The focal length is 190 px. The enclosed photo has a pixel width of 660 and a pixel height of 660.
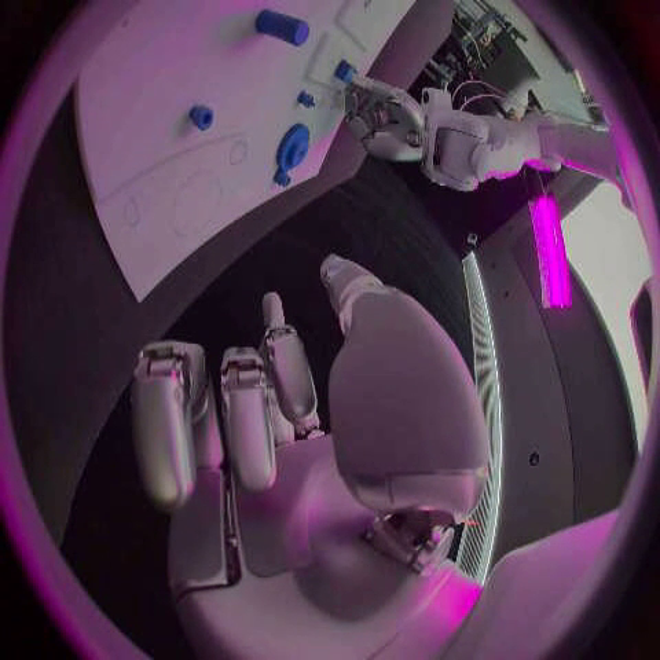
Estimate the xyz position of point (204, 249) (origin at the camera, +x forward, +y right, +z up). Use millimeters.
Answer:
(224, -175, 93)

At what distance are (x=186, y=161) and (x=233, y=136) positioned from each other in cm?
5.1

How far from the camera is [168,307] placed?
0.20 m

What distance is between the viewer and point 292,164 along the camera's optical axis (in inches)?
8.76

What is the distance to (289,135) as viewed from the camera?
186 mm

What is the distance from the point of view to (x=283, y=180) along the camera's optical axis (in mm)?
239

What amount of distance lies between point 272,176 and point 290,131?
0.202ft

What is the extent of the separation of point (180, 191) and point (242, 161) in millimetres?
77

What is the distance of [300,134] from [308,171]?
135mm

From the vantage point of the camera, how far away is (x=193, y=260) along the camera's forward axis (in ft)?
0.69

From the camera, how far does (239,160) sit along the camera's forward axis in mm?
156

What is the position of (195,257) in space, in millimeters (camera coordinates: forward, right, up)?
(216, -183, 81)

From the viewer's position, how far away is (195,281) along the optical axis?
0.24m

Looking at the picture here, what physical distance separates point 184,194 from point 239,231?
0.16 meters

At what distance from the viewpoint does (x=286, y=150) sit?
0.20 m

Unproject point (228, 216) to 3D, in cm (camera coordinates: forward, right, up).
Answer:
(20.6, -12.6, 11.9)

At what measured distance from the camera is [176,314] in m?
0.22
